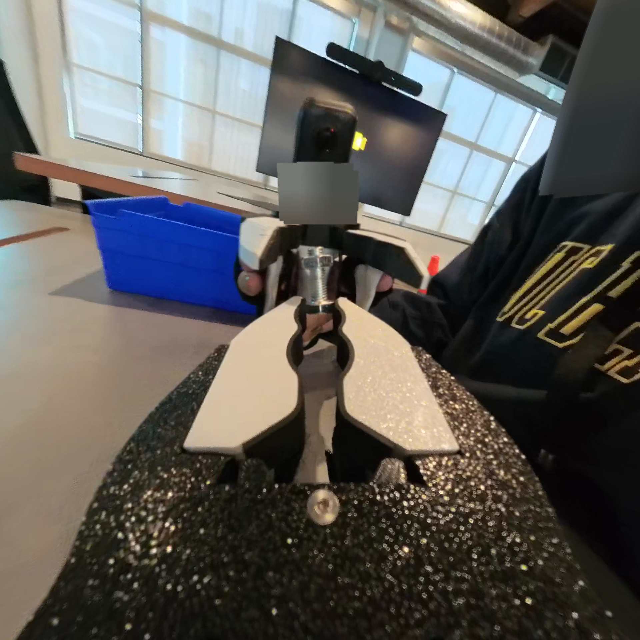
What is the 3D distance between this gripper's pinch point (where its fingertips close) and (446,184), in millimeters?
5077

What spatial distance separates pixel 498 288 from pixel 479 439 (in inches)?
11.23

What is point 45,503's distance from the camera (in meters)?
0.134

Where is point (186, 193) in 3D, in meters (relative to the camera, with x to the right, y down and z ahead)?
(-0.343, -0.325, 0.688)

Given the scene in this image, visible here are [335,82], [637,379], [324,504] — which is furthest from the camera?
[335,82]

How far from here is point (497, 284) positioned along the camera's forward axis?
0.975ft

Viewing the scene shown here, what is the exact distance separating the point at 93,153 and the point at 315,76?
279.6cm

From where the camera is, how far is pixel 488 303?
30.2 cm

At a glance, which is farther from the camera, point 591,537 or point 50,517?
point 591,537

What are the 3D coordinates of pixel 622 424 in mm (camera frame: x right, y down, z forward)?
(182, 63, 162)

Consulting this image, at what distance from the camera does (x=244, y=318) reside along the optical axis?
0.366 m

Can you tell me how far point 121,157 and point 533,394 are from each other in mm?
4460

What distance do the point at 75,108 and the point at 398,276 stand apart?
4.710 metres

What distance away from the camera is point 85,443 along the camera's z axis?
166 millimetres

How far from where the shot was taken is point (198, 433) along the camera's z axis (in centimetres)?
6.6

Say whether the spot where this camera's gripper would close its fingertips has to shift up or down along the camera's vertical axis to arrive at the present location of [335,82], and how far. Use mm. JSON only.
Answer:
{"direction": "up", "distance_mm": 2043}

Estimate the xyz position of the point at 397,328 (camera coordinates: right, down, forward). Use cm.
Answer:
(10.1, 1.2, 35.1)

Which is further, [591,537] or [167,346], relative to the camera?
[167,346]

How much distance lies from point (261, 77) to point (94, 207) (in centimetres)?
412.4

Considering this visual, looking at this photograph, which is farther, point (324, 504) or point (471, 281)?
point (471, 281)

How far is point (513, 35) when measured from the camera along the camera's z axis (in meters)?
2.958

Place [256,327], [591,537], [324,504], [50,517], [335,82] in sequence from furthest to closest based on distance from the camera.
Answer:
1. [335,82]
2. [591,537]
3. [50,517]
4. [256,327]
5. [324,504]

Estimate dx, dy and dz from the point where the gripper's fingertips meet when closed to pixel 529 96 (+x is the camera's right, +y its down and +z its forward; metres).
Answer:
(2.822, -2.992, 3.467)

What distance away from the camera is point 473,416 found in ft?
0.233

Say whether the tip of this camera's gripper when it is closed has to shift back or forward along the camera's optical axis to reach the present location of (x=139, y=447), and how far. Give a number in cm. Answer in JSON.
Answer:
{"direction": "back", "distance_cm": 8.1}

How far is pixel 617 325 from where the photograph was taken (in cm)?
17.5

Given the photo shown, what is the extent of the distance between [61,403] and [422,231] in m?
4.796
